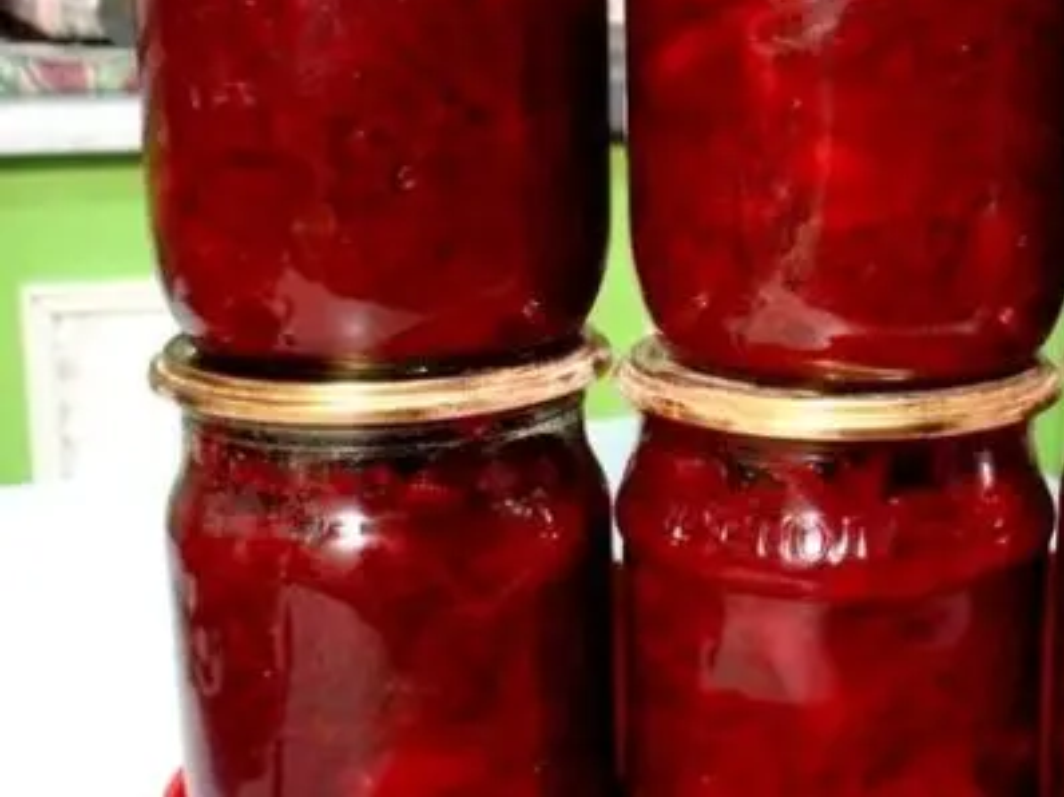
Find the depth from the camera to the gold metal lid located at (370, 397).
Approx. 531 mm.
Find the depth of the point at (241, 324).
Approx. 535 mm.
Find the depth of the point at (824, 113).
Approx. 524 mm.
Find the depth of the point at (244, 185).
Approx. 527 mm.
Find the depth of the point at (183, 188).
Approx. 535 mm.
